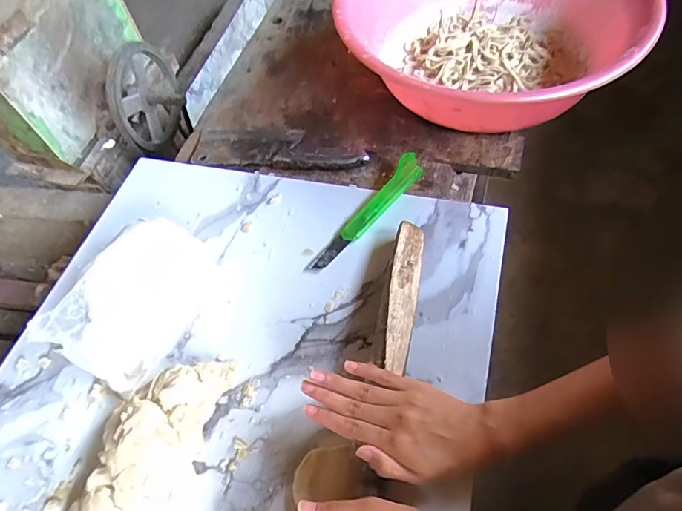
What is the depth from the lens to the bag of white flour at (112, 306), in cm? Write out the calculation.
Opposite edges: (196, 238), (79, 368)
Actual span across the view ≈ 17.8 cm
Span in the image = √((196 − 79)² + (368 − 238)²) = 175 px
Focal length ≈ 460 px
Distance from the camera = focal length × actual span / span in the image = 460 × 17.8 / 175 = 46.8 cm
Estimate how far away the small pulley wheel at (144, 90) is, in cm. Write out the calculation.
Opposite edges: (144, 41), (144, 153)
Actual span across the view ≈ 22.0 cm
Span in the image = 153 − 41 = 112 px
Distance from the camera = focal length × actual span / span in the image = 460 × 22.0 / 112 = 90.4 cm
